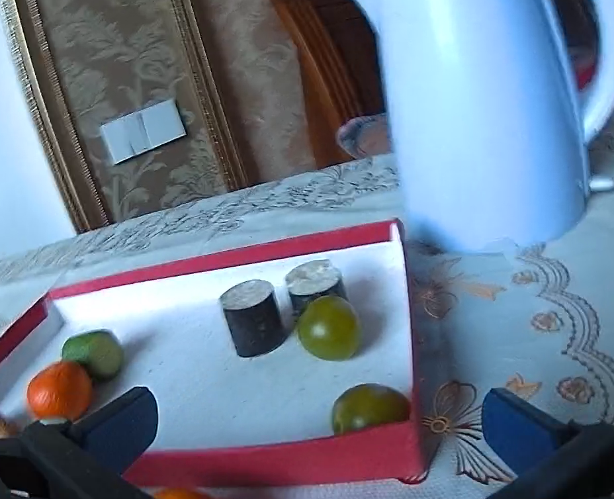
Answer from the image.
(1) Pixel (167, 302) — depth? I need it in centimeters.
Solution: 38.3cm
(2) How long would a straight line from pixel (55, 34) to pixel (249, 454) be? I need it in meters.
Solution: 1.000m
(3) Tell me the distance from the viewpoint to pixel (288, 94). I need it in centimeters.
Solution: 126.3cm
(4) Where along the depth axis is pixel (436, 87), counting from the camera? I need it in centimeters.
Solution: 31.6cm
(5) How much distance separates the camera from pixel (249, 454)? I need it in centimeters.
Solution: 18.0cm
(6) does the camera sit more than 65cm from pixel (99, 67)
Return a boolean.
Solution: true
